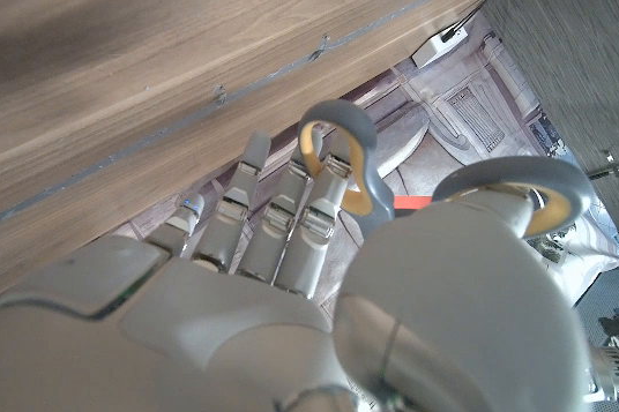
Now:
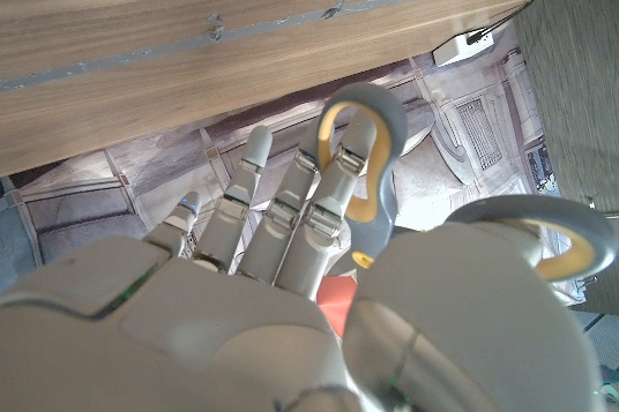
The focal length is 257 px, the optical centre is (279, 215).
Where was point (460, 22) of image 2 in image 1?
[431, 26]
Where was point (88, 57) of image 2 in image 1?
[116, 149]
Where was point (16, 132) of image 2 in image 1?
[56, 226]
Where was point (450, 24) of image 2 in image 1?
[423, 30]
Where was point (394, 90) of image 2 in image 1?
[384, 100]
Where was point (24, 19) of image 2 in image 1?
[67, 135]
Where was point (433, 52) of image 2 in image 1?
[412, 56]
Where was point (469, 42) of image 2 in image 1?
[444, 39]
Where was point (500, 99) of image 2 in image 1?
[488, 82]
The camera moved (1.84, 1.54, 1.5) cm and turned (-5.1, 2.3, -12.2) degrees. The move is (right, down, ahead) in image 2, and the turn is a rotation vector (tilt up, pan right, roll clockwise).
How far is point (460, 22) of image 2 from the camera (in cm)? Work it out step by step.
Match in image 1: (431, 26)
Lens distortion: small, but non-square pixels can throw off triangulation
Depth: about 58.9 cm
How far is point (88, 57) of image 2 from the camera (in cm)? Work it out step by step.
Match in image 1: (116, 149)
Lens distortion: small, but non-square pixels can throw off triangulation
Depth: about 25.6 cm
